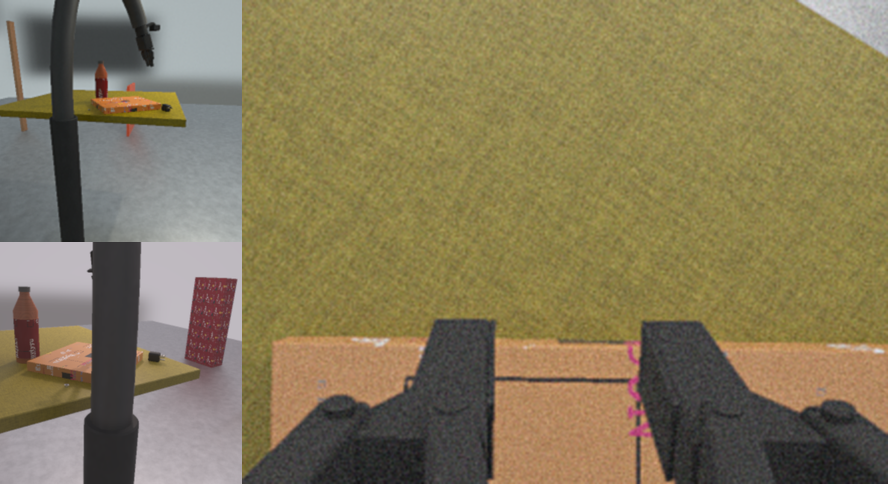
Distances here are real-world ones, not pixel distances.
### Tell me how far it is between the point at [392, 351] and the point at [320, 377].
roughly 1.1 inches

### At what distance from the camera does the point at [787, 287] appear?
roughly 13.3 inches

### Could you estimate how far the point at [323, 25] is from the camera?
roughly 13.1 inches

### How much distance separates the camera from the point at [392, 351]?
roughly 12.0 inches

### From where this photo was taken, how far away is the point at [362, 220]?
roughly 13.1 inches

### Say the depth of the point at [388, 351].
roughly 12.0 inches

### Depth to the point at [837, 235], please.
roughly 13.3 inches

